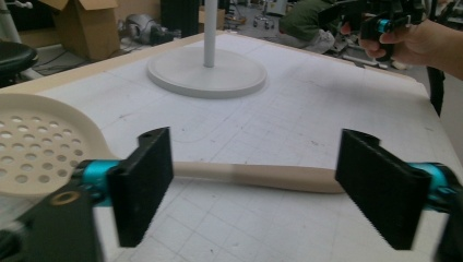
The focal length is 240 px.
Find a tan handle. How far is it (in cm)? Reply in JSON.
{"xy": [309, 179], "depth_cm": 21.3}
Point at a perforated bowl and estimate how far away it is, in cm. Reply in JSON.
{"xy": [51, 138], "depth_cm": 20.5}
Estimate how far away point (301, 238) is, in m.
0.179
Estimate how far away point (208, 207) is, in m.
0.193
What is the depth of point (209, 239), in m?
0.170
